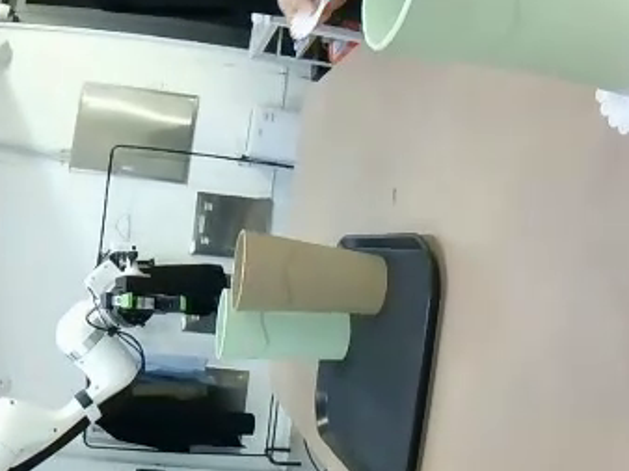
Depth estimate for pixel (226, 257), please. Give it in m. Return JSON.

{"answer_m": 4.54}

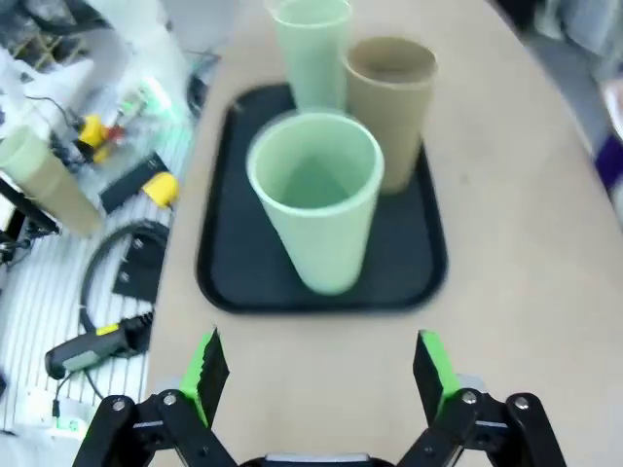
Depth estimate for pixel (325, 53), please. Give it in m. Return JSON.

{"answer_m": 0.34}

